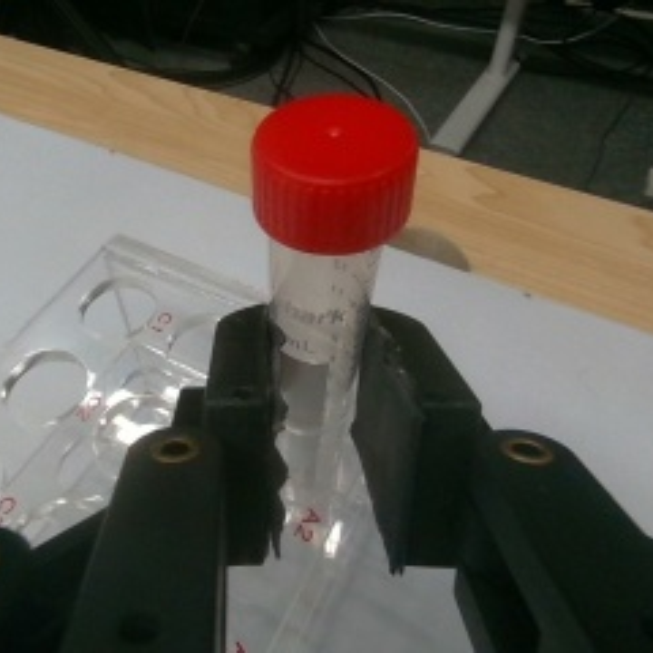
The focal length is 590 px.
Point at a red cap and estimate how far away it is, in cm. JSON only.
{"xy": [336, 142], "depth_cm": 5.9}
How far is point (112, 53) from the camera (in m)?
1.396
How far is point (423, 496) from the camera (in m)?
0.078
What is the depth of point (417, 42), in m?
1.627
